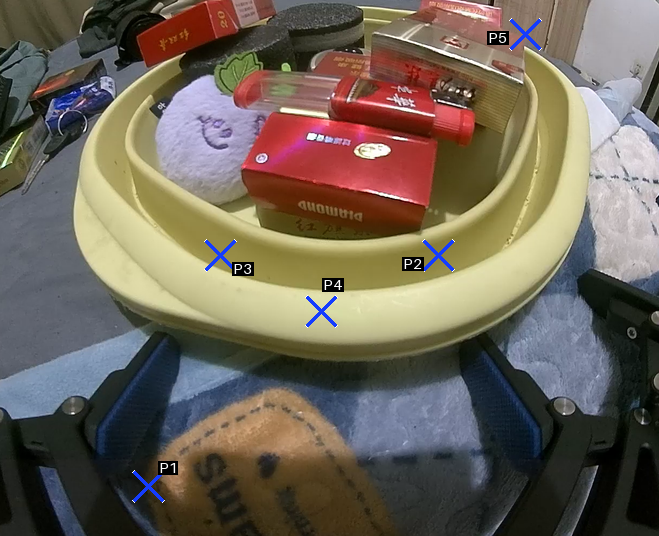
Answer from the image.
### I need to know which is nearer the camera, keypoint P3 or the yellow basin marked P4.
the yellow basin marked P4

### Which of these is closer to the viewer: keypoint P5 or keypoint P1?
keypoint P1

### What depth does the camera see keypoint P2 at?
9.5 cm

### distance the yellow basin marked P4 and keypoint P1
8.4 cm

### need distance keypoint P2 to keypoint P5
175.4 cm

